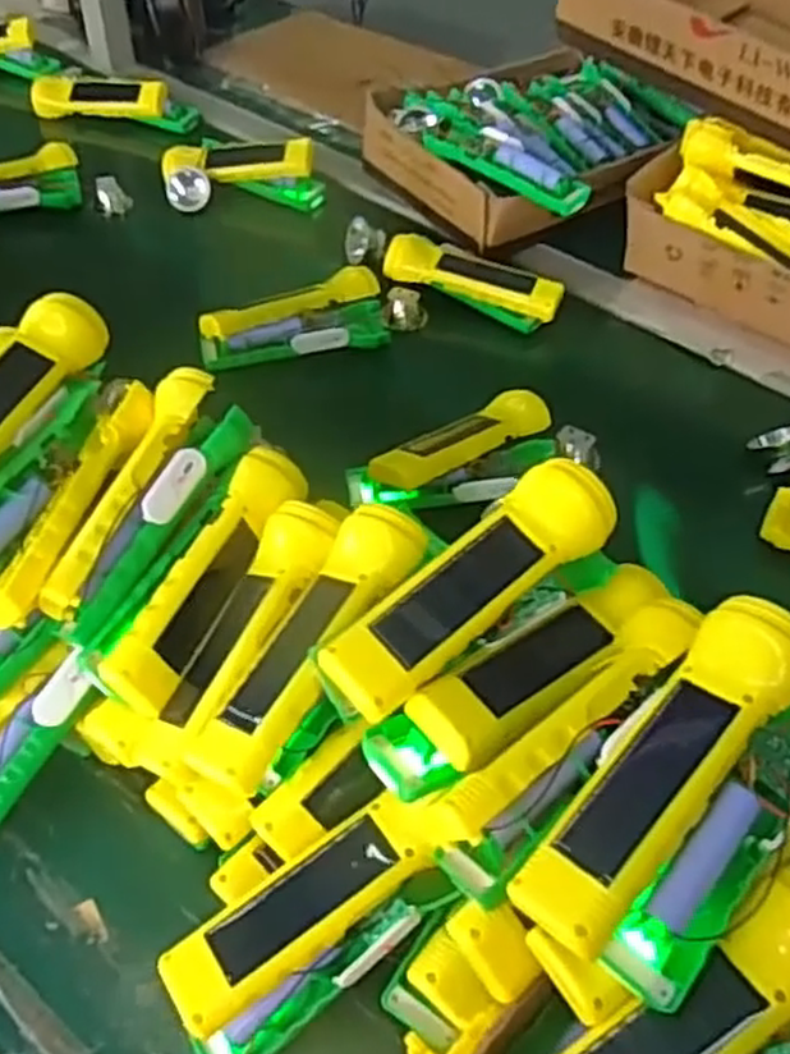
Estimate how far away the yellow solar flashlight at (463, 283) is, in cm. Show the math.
Edge pixels: (384, 252), (556, 312)
Actual span ≈ 16.9 cm
Span in the image = √((556 − 384)² + (312 − 252)²) = 182 px
Focal length ≈ 930 px
Depth = focal length × actual span / span in the image = 930 × 16.9 / 182 = 86.4 cm
